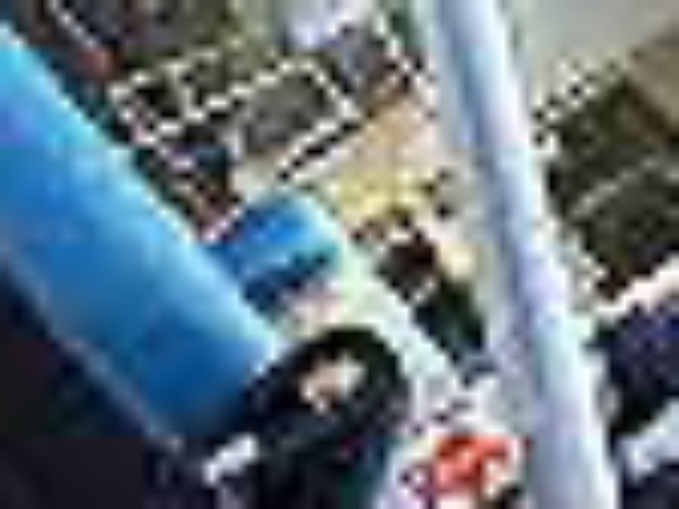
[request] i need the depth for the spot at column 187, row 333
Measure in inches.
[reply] I'd estimate 52.2 inches.
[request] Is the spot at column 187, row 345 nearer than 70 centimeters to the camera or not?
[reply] No
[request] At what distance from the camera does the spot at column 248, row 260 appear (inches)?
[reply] Looks like 90.2 inches.
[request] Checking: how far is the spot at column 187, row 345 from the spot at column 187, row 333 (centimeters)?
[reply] Around 1.4 centimeters.
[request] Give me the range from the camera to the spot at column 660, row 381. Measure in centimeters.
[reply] That's 140.8 centimeters.
